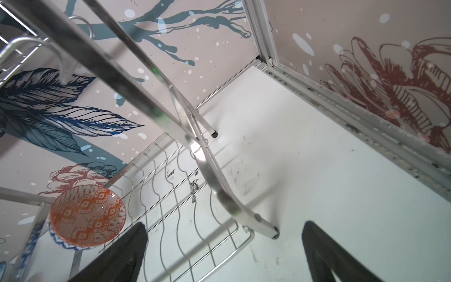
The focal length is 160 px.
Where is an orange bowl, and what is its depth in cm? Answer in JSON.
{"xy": [88, 214], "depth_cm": 30.7}
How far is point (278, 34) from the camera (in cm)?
39.9
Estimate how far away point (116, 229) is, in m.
0.31
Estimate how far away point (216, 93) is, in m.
0.51
